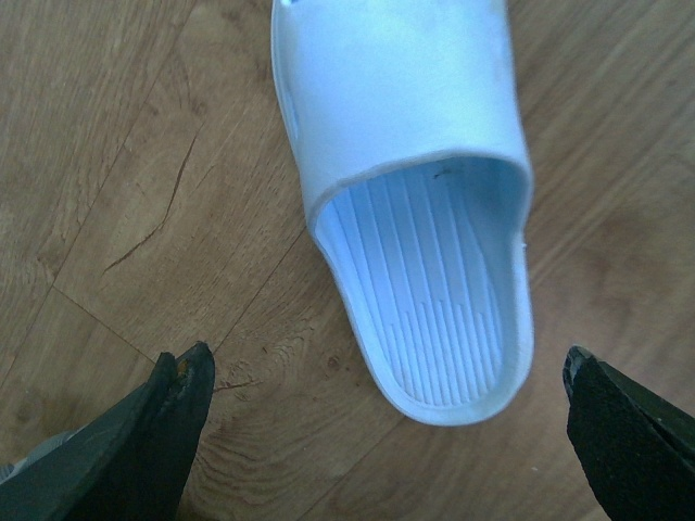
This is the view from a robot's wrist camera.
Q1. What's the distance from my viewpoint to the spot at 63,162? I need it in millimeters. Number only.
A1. 247

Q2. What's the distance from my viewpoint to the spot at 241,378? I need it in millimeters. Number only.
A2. 260

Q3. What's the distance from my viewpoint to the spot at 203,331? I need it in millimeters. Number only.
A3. 257

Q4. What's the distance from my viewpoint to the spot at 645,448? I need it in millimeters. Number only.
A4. 74

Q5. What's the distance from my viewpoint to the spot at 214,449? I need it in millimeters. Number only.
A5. 279

